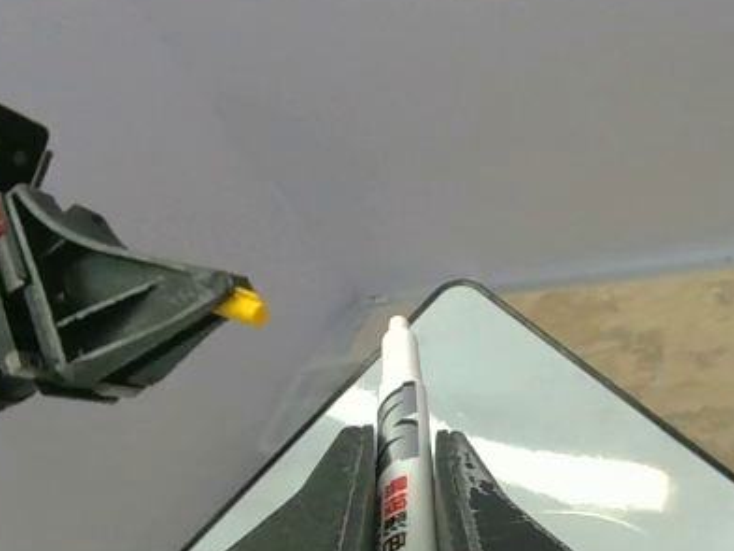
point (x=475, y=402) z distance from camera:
23 inches
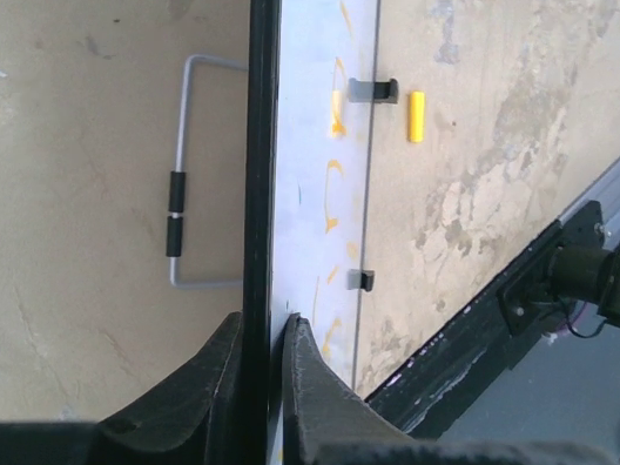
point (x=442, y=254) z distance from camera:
20 inches
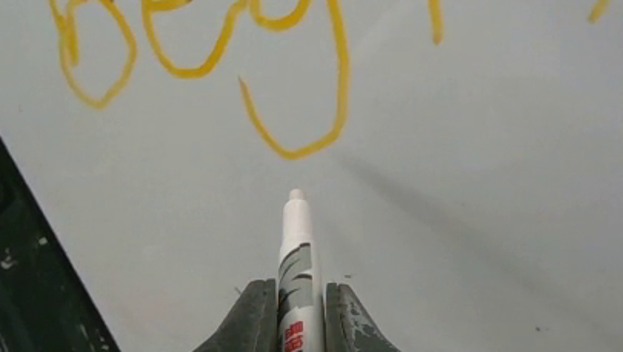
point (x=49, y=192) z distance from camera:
11 inches
